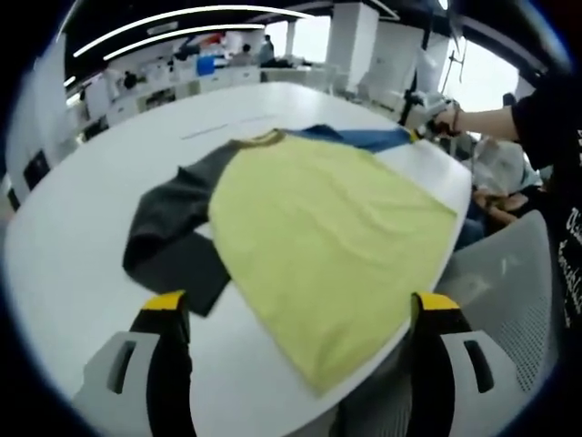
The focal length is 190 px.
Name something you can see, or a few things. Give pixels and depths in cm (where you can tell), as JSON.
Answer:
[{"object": "mesh chair", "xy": [510, 301]}, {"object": "white table", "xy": [82, 246]}, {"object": "blue sleeve", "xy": [368, 137], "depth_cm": 47.1}, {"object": "dark grey sleeve", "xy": [173, 228], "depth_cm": 21.1}]

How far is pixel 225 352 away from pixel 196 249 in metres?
0.120

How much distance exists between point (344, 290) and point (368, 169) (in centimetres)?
25.0

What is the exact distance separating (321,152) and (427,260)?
0.914 feet

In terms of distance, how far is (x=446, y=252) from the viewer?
22.6 centimetres

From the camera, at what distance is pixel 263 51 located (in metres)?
3.328

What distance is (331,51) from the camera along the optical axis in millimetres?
3235

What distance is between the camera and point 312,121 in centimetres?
51.3

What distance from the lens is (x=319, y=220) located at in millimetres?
249

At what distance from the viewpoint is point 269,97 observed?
0.697m

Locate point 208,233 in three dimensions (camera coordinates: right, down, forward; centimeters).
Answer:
(-11.0, 2.4, 22.0)

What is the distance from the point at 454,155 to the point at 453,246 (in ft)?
6.437

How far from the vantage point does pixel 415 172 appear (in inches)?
14.87

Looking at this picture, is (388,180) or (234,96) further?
(234,96)

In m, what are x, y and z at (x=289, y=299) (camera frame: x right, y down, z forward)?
(-0.008, 0.084, 0.174)

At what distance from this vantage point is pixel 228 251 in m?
0.203

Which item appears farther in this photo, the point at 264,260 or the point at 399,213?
the point at 399,213

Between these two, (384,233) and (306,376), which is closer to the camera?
(306,376)
